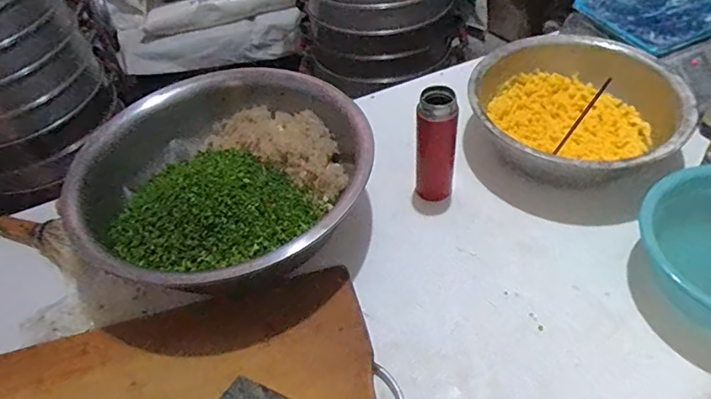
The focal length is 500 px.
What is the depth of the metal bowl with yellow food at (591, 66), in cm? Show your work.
Edge pixels: (472, 110), (698, 110)
Actual size ≈ 40.2 cm
Apparent size = 698 - 472 = 226 px
Depth = focal length × actual size / apparent size = 500 × 40.2 / 226 = 88.9 cm
